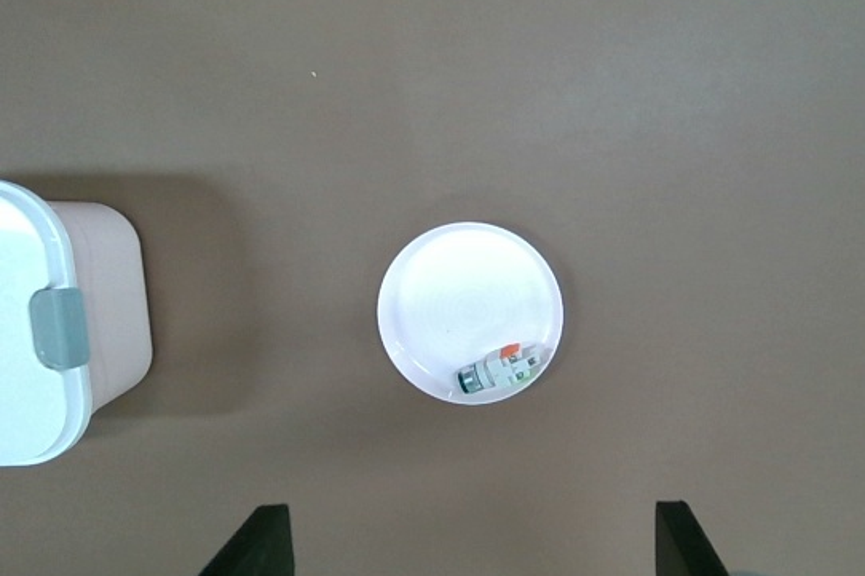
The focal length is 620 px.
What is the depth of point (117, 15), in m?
0.599
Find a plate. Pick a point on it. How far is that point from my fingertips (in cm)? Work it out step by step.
Where the fingertips would meet: at (473, 513), depth ≈ 16.4 cm
Plate: at (465, 288), depth ≈ 62.2 cm
Ahead = object depth - fingertip depth = 62.2 - 16.4 = 45.8 cm
Right of the fingertips ≈ -3.8 cm
Down from the fingertips ≈ -6.0 cm
Total distance = sqrt(ahead^2 + right^2 + down^2) = sqrt(45.8^2 + (-3.8)^2 + (-6.0)^2) = 46.3 cm
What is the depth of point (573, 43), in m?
0.583
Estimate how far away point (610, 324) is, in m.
0.624
